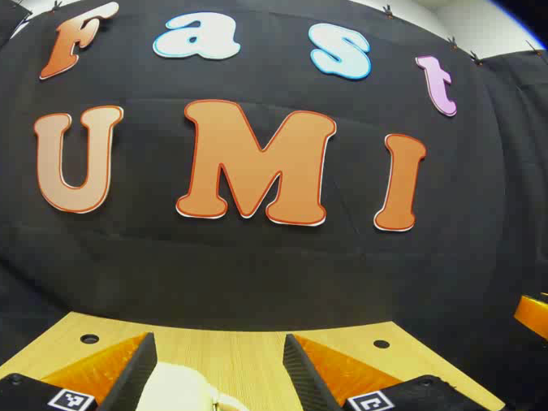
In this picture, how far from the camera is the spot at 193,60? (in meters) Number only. 0.493
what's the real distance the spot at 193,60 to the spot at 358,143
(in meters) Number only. 0.454
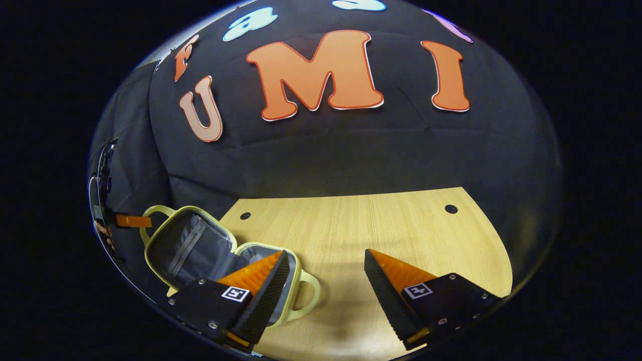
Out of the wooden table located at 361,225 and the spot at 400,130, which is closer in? spot at 400,130
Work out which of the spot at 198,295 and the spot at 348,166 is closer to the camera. spot at 198,295
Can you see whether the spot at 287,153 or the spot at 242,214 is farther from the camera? spot at 242,214
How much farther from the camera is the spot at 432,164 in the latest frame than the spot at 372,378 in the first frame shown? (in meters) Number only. 0.390
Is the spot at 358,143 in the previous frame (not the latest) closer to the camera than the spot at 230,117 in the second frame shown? Nope
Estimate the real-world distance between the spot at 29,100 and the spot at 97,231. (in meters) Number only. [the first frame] 0.483
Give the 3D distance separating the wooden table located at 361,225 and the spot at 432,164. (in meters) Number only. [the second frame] 0.361
